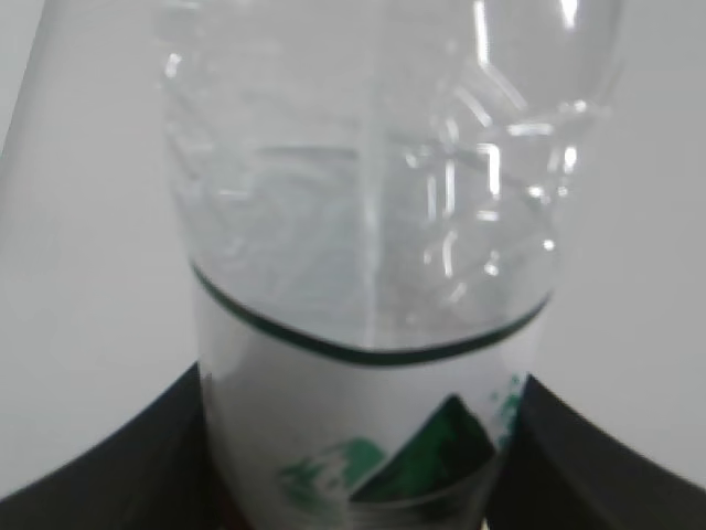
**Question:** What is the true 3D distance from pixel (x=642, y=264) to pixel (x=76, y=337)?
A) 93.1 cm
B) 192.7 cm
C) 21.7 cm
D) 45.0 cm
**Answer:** D) 45.0 cm

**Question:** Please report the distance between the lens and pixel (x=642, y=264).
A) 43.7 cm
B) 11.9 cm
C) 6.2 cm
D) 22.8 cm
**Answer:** A) 43.7 cm

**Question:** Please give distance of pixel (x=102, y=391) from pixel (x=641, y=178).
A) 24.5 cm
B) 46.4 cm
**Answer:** B) 46.4 cm

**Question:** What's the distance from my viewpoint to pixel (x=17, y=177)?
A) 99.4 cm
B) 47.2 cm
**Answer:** B) 47.2 cm

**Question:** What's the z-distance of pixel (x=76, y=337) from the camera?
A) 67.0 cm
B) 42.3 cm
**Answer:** B) 42.3 cm

